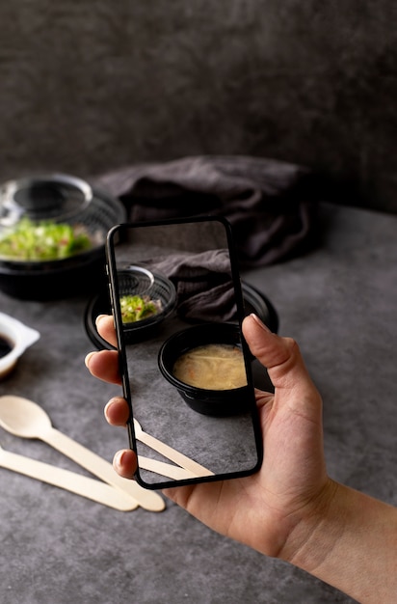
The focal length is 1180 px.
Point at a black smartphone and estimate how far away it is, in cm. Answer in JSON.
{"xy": [183, 351], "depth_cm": 64.6}
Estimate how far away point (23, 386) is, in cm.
80.3
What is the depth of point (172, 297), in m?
0.651
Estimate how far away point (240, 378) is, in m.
0.645
